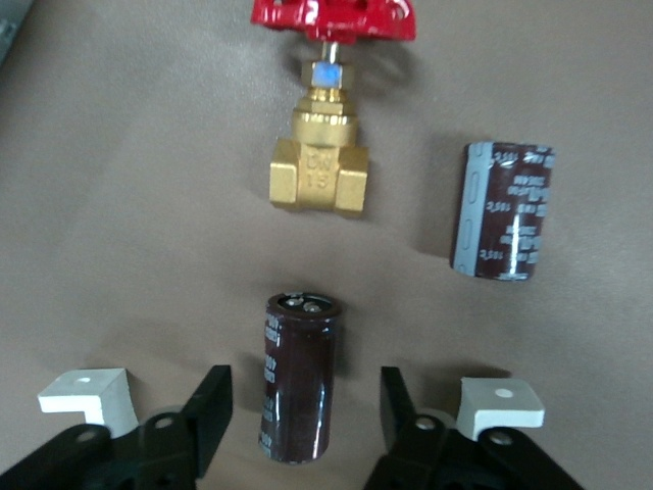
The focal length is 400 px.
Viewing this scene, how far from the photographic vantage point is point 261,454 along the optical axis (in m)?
0.185

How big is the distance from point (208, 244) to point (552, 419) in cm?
16.9

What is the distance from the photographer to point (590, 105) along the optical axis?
0.491ft

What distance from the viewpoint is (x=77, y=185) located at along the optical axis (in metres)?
0.166

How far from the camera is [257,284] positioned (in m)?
0.170

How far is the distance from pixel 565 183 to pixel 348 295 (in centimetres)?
9.8

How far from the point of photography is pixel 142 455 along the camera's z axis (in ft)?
0.314

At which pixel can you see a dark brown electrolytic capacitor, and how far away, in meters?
[298,376], 0.142 meters

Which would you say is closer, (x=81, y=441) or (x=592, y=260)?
(x=81, y=441)

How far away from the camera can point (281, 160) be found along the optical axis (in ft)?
0.447

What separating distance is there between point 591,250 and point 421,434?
108 mm

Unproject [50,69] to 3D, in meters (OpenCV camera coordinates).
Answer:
(-0.113, -0.072, 0.158)

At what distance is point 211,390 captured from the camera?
0.446ft

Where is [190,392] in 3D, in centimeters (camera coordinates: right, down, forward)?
(-6.4, 6.6, 18.1)

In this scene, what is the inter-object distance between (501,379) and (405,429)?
0.252 feet

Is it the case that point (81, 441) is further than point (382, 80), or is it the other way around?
point (382, 80)

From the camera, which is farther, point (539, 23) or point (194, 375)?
point (194, 375)

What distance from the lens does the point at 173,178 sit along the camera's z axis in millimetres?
163
